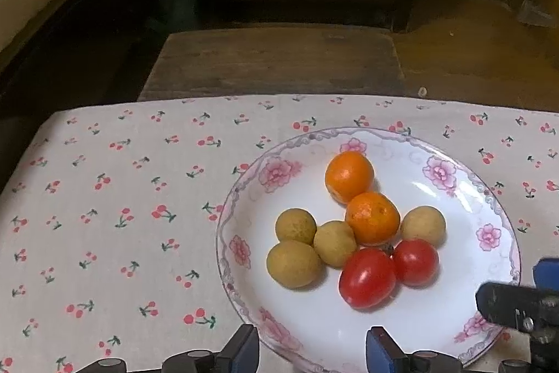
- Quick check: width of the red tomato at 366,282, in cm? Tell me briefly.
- The red tomato at 366,282: about 3.4 cm.
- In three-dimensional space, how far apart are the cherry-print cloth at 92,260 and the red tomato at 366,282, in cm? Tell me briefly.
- ~18.3 cm
